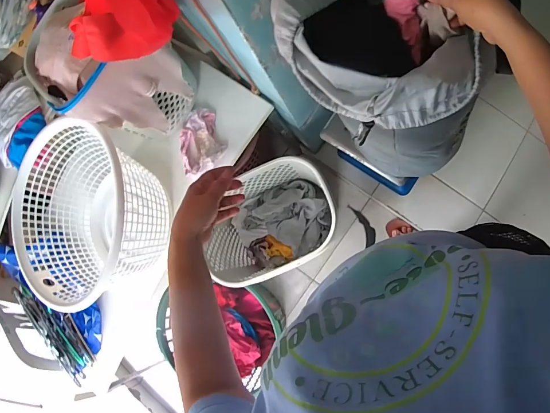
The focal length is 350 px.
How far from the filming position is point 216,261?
3.797 feet

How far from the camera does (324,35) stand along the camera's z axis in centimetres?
77.3

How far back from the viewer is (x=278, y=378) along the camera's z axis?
0.842ft

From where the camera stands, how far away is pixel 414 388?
19.4 centimetres

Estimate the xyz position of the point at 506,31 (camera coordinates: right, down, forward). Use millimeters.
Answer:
(217, -173, 256)

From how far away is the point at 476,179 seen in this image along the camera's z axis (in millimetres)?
1232

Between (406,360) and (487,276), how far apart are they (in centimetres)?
8.5

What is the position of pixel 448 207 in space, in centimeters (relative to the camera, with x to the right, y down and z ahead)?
(66.4, 0.9, 123.8)

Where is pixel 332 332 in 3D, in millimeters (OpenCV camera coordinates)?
(41, 99, 260)

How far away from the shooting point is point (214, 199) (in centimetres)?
50.1

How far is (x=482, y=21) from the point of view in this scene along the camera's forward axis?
0.899 ft

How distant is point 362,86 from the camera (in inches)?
15.15

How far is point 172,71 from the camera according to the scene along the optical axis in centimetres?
79.8
